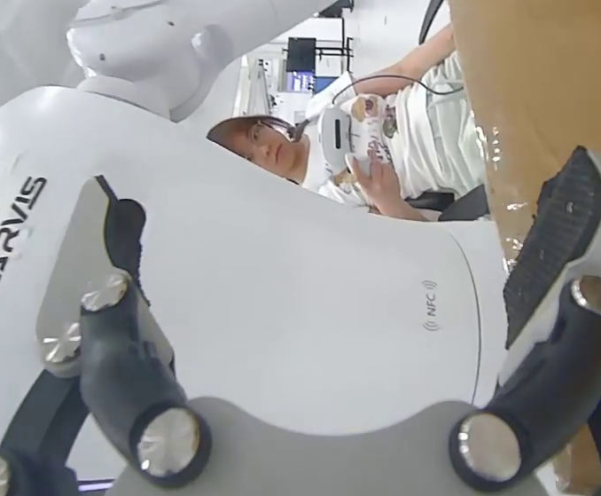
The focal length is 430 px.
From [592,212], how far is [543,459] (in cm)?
4.4

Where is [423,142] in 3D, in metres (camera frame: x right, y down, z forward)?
(0.263, -0.228, 0.891)

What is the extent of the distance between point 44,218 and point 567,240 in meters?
0.260

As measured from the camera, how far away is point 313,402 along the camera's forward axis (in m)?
0.297

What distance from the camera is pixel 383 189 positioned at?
1001mm

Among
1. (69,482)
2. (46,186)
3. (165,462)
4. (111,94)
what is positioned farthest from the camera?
(111,94)

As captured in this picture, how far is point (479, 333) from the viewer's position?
1.072 feet

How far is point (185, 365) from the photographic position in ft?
0.884

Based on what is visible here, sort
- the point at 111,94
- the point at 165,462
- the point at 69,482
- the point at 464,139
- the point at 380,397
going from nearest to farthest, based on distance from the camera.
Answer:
the point at 165,462 → the point at 69,482 → the point at 380,397 → the point at 111,94 → the point at 464,139

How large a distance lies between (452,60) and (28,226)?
0.806 m

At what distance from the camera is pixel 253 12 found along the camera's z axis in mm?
419

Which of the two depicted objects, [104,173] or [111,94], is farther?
[111,94]

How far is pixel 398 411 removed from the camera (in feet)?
1.032

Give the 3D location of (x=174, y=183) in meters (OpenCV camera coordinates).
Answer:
(-0.088, -0.044, 0.294)

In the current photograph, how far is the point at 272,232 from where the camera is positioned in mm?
316

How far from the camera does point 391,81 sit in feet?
3.189

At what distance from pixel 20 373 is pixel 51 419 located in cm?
18.7

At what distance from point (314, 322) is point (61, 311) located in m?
0.225

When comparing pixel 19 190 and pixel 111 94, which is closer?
pixel 19 190

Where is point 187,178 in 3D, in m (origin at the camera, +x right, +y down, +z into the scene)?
(-0.081, -0.048, 0.301)

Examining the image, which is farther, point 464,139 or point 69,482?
point 464,139

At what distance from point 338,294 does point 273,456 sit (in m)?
0.257

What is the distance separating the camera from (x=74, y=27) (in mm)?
383
